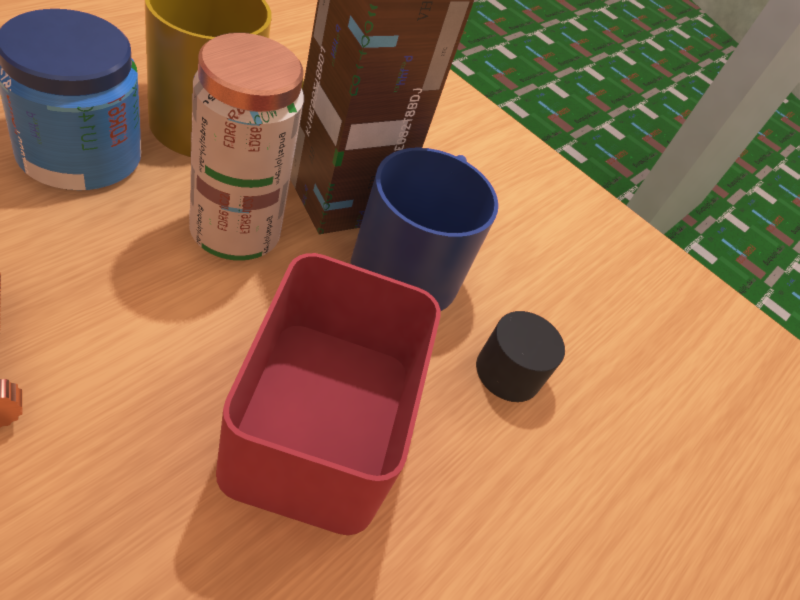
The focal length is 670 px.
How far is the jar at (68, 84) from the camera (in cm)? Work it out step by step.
Actual size ≈ 12.2 cm
Edges: (65, 9), (73, 189)
Size in the image = √((73 − 65)² + (189 − 9)²) = 180 px
Depth = focal length × actual size / size in the image = 670 × 12.2 / 180 = 45.4 cm
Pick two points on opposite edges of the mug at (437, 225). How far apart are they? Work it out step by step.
Actual size ≈ 8.3 cm
Edges: (371, 192), (480, 247)
Size in the image = √((480 − 371)² + (247 − 192)²) = 122 px
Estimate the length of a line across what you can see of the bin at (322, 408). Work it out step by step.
Actual size ≈ 15.1 cm
Edges: (287, 516), (368, 271)
Size in the image = √((368 − 287)² + (516 − 271)²) = 258 px
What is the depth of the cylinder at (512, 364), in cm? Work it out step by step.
Actual size ≈ 6.4 cm
Edges: (491, 392), (546, 320)
Size in the image = √((546 − 491)² + (392 − 320)²) = 91 px
Depth = focal length × actual size / size in the image = 670 × 6.4 / 91 = 47.1 cm
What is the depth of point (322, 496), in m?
0.356
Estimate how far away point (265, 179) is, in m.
0.434
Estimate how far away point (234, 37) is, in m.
0.410
